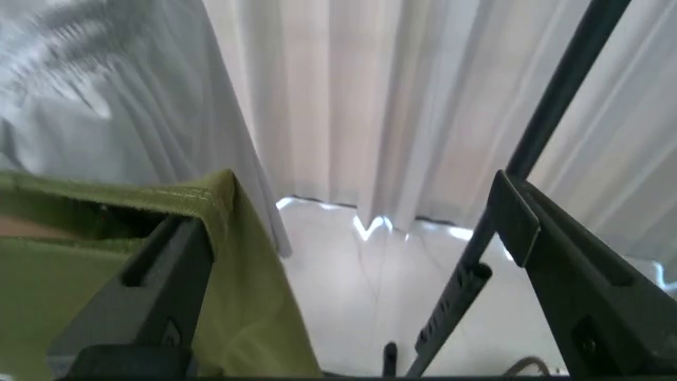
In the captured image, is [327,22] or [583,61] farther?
[327,22]

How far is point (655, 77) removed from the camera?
82.4 cm

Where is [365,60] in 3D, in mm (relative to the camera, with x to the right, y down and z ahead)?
(88, -356, 943)

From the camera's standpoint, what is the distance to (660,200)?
3.425 ft

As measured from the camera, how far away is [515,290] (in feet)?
4.08

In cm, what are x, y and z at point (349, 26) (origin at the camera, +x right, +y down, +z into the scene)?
(4.1, -42.7, 89.3)

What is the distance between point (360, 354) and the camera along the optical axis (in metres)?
1.05

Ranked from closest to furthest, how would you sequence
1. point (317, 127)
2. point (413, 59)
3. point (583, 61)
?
point (583, 61) < point (413, 59) < point (317, 127)

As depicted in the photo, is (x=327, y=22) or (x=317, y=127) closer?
(x=327, y=22)

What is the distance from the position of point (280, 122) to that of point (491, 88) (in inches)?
26.75

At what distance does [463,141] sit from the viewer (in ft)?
3.50

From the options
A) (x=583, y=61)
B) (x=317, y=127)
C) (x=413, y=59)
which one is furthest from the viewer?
(x=317, y=127)

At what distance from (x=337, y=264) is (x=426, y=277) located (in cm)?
33.7

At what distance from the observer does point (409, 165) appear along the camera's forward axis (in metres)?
1.15

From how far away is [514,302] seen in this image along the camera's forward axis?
1.21 metres

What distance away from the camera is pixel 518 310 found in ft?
3.89

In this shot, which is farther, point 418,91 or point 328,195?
point 328,195

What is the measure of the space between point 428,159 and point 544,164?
35.7 centimetres

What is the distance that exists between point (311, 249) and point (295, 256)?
75 millimetres

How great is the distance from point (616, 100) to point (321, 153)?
0.88 metres

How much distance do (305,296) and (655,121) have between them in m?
1.15

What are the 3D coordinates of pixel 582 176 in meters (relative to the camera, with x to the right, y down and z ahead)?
(0.778, -0.040, 1.047)

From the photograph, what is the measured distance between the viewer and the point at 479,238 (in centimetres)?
38.5
